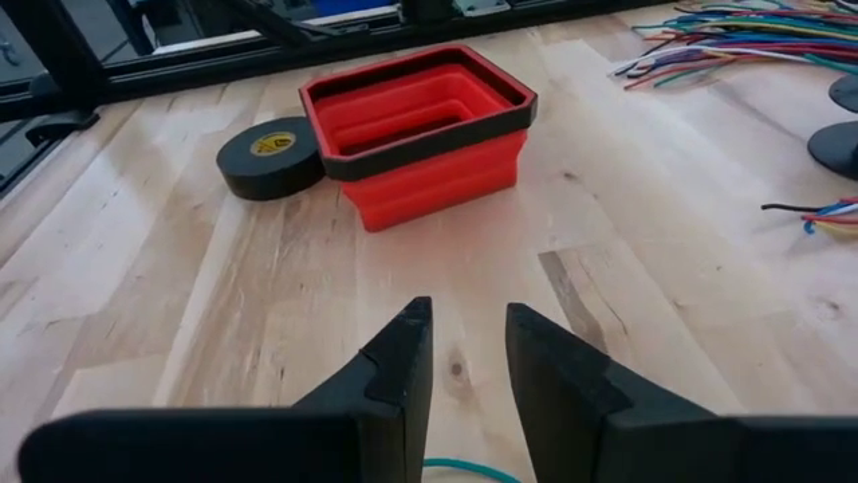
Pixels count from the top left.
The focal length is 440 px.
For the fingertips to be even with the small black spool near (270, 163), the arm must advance 17.9 centimetres.
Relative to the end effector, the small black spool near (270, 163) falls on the left.
